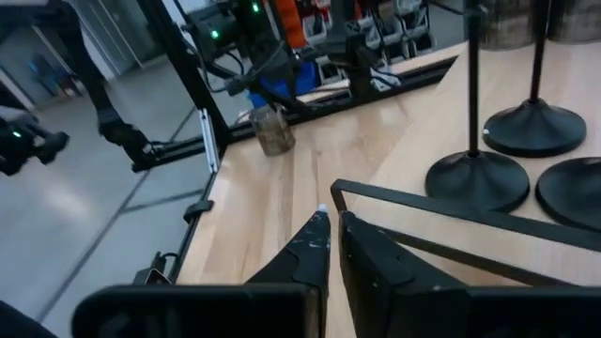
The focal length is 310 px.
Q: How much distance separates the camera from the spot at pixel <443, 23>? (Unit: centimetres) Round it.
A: 269 centimetres
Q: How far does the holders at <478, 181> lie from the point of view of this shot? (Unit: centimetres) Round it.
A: 21 centimetres
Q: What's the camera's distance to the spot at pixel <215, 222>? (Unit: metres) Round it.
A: 0.55 metres
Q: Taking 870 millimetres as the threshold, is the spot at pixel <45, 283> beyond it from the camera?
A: yes
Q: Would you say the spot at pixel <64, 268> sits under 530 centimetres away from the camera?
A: yes
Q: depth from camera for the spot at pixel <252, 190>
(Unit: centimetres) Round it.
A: 59 centimetres
